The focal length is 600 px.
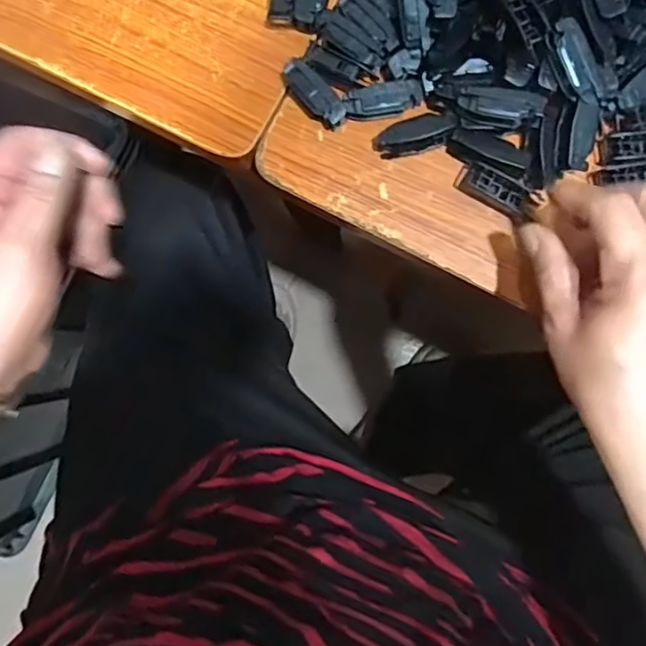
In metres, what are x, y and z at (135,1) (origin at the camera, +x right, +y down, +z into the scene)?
(-0.123, -0.211, 0.368)

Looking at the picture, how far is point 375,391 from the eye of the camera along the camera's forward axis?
92.5 centimetres

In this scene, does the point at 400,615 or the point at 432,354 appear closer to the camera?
the point at 400,615

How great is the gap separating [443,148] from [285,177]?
0.100m

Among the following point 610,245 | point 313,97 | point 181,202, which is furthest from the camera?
point 181,202

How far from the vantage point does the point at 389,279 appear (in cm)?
92.0

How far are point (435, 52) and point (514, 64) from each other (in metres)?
0.047

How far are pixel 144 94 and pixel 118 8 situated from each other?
0.205 feet

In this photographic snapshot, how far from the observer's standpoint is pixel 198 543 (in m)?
0.431

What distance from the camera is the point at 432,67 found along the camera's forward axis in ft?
1.099

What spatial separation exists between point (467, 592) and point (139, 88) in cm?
38.9

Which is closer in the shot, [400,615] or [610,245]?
[610,245]

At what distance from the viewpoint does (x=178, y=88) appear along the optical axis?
36.7 cm

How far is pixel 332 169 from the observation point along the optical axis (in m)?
0.357

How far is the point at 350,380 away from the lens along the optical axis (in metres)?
0.922

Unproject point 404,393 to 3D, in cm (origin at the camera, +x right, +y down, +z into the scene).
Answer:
(11.7, 9.2, 86.4)

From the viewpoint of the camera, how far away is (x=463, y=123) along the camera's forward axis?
0.337 meters

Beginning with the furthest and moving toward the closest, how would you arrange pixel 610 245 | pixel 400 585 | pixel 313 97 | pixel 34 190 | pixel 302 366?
pixel 302 366 → pixel 400 585 → pixel 313 97 → pixel 34 190 → pixel 610 245

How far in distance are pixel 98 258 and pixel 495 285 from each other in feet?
0.740

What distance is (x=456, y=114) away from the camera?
0.336 m

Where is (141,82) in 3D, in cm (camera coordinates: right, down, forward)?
(-11.6, -15.5, 36.8)

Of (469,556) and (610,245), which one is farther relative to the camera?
(469,556)

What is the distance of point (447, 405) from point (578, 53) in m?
0.601
